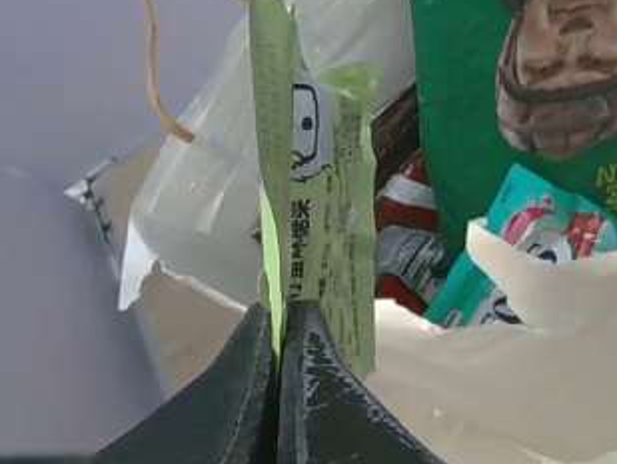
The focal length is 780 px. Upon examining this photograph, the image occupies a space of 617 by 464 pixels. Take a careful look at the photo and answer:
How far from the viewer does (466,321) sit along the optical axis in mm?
438

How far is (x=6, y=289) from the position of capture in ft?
1.99

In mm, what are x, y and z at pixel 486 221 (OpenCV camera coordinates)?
(97, -6, 424)

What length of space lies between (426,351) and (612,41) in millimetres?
180

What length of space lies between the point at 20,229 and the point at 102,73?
0.493 ft

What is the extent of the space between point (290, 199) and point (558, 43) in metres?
0.26

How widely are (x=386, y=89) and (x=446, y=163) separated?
2.04 inches

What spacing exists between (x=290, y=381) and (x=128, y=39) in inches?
23.52

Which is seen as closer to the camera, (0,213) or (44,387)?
(44,387)

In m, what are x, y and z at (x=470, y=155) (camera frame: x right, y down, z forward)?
(0.084, -0.040, 0.403)

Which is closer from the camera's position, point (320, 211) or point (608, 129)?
point (320, 211)

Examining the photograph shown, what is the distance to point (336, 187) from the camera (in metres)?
0.16

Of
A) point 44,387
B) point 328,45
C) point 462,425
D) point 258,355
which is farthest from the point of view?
point 44,387

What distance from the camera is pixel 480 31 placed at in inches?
14.11

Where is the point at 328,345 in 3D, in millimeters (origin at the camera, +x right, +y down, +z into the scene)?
(3, 17, 118)

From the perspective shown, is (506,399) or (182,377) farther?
(182,377)

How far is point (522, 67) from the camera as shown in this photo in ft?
1.21

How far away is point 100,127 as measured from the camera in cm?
72.2

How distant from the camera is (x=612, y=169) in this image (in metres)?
0.41

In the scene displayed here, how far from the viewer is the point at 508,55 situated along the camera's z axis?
14.40 inches

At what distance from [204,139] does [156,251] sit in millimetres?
57

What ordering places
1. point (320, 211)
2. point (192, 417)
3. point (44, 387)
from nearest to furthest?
point (192, 417) → point (320, 211) → point (44, 387)

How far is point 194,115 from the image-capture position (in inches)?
14.17
